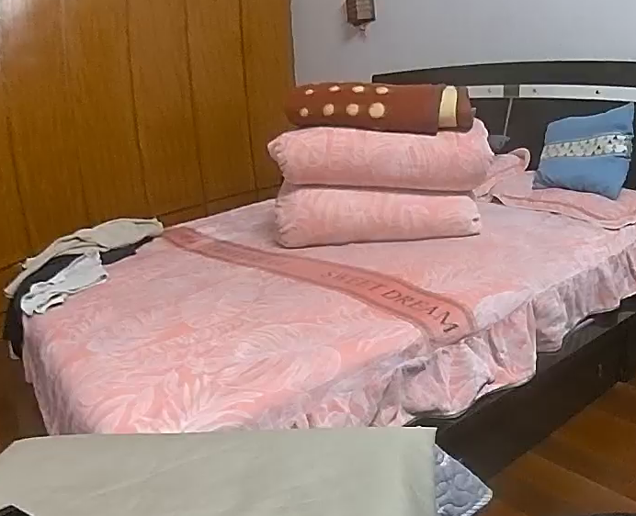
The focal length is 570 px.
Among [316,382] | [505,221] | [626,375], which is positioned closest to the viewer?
[316,382]

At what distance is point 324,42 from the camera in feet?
11.709

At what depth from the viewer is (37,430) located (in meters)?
1.935

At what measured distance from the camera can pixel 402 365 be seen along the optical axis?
1.020 m

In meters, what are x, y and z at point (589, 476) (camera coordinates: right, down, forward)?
(0.642, 0.506, 1.158)

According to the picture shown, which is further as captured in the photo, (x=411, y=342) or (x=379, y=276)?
(x=379, y=276)

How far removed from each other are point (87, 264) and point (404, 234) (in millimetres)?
1055

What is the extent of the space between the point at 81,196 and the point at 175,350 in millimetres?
2518

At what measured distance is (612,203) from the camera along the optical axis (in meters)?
1.750

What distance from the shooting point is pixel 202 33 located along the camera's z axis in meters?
3.475

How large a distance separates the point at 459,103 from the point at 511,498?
106.4 cm

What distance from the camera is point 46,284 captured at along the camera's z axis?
168.7cm

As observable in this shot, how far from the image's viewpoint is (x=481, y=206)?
1962 mm

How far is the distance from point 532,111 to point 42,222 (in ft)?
8.809

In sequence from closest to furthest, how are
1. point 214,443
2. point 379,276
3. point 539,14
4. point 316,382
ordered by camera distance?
point 214,443 → point 316,382 → point 379,276 → point 539,14

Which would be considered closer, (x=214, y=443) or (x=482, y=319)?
(x=214, y=443)

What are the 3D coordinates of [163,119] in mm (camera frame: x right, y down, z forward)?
(-994, -903, 3447)

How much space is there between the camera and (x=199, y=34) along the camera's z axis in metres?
3.461

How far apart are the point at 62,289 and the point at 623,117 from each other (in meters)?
1.998

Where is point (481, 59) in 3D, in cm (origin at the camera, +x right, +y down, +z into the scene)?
(73.8, -100.5, 258.1)

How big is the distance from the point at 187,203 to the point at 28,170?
108.5cm

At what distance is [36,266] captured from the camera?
1.823 m
